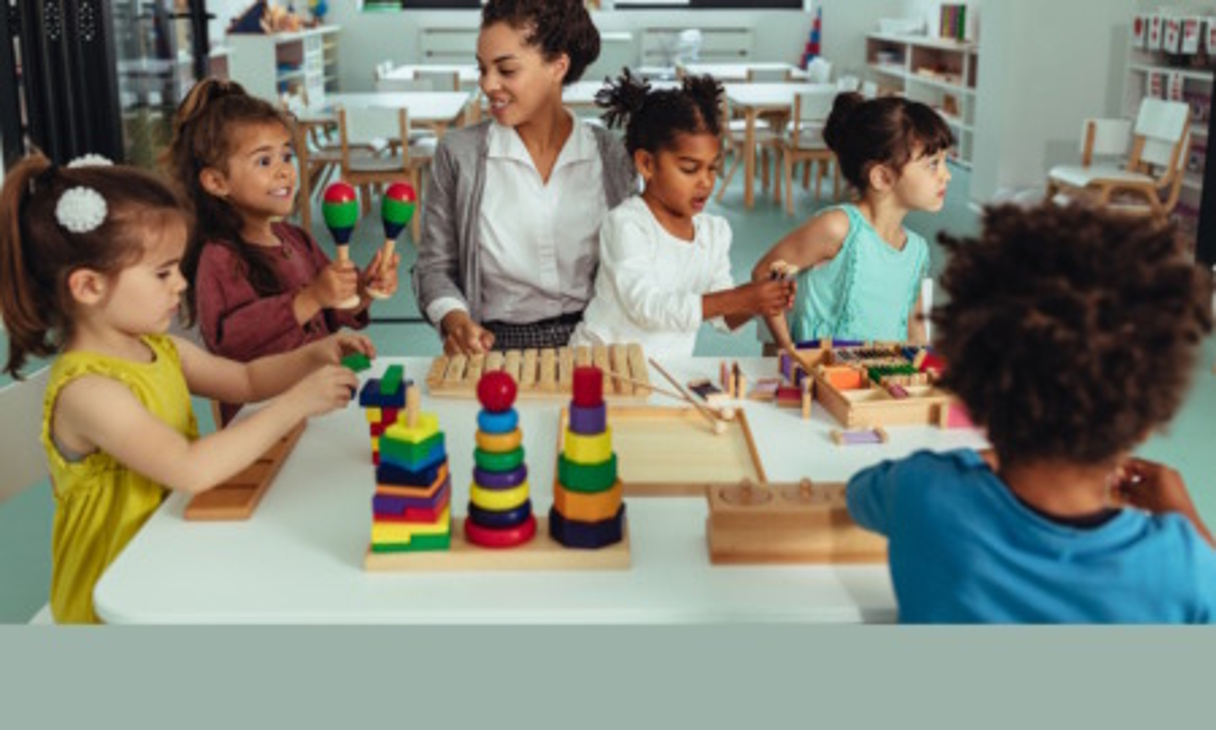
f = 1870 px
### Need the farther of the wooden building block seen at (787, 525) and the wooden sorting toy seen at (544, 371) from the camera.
The wooden sorting toy.

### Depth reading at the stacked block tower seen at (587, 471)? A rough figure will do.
251 centimetres.

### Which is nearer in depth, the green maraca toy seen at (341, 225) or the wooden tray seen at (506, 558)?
The wooden tray.

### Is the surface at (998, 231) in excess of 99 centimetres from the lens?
Yes.

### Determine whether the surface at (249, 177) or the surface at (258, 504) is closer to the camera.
The surface at (258, 504).

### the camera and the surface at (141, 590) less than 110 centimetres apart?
No.

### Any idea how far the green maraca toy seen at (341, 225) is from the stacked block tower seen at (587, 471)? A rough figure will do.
90 centimetres.

